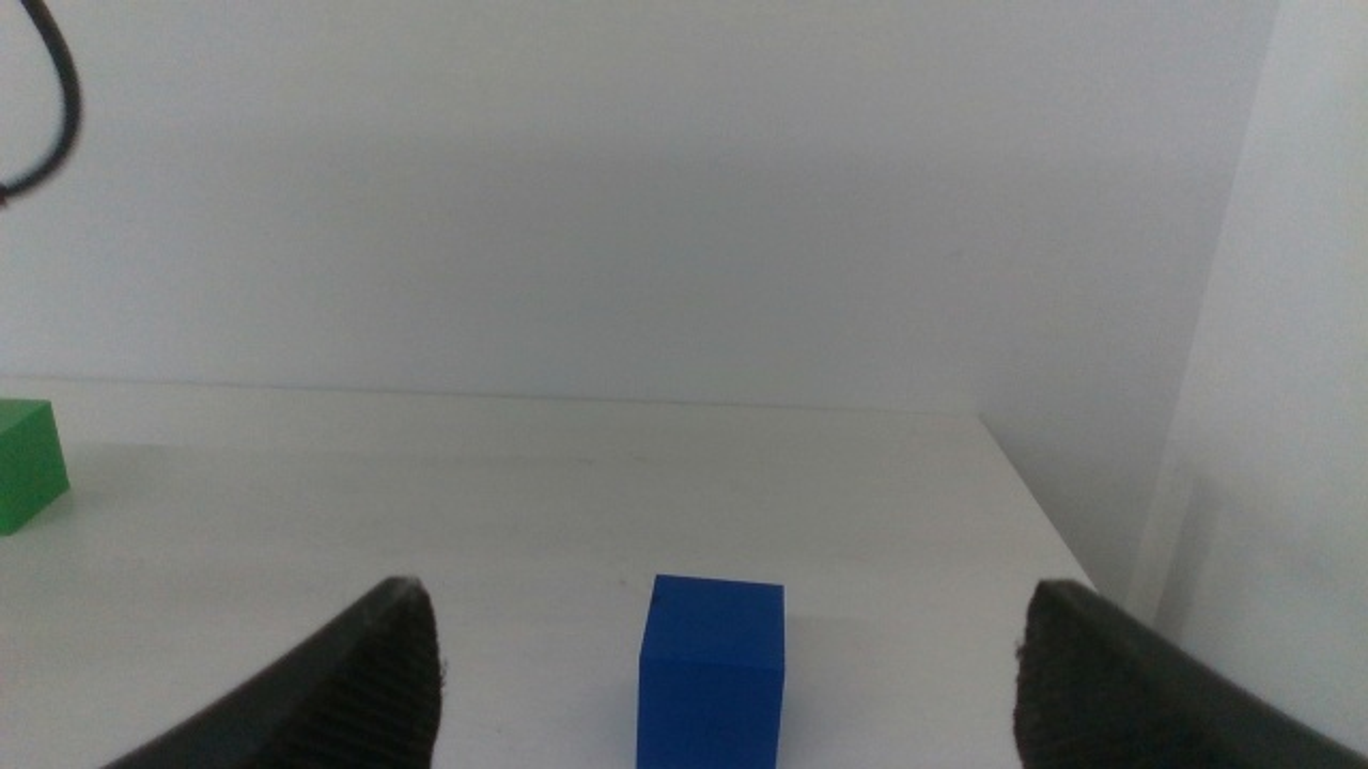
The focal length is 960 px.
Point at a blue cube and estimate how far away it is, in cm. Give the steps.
Position in the image: (710, 695)
Edges: (639, 671), (782, 676)
Apparent size = sqrt((782 - 639)^2 + (676 - 671)^2) = 143 px
True size ≈ 4.8 cm
Distance = focal length * true size / apparent size = 960 * 4.8 / 143 = 32.2 cm
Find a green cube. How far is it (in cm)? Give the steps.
Position in the image: (35, 483)
Edges: (34, 400), (34, 515)
Apparent size = 515 - 400 = 115 px
True size ≈ 5.9 cm
Distance = focal length * true size / apparent size = 960 * 5.9 / 115 = 49.3 cm
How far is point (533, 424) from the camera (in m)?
0.63
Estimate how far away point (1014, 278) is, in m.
0.63
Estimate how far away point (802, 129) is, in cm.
59.5
